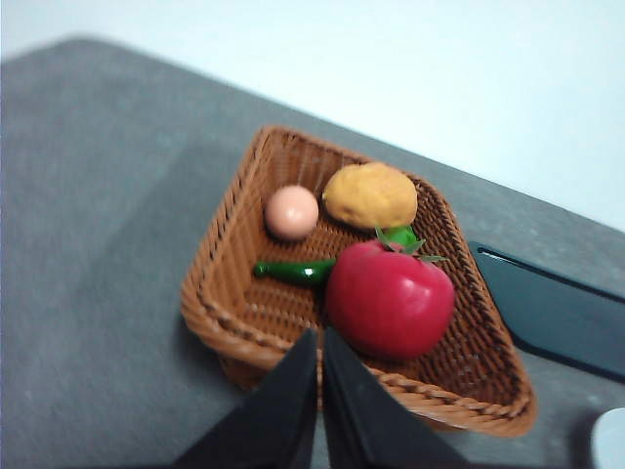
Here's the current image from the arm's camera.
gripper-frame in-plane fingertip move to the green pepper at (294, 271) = 0.019 meters to the left; 0.062 meters down
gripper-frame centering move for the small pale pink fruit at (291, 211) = 0.023 meters to the left; 0.031 meters down
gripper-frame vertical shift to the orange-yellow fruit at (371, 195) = 0.032 meters down
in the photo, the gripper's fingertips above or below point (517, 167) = below
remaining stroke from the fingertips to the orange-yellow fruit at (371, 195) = 0.267 meters
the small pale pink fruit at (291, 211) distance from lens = 0.341 meters
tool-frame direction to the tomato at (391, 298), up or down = down
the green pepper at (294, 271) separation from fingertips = 0.189 meters
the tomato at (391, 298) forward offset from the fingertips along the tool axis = 0.116 meters
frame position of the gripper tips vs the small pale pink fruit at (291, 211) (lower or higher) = lower
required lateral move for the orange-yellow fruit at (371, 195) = right
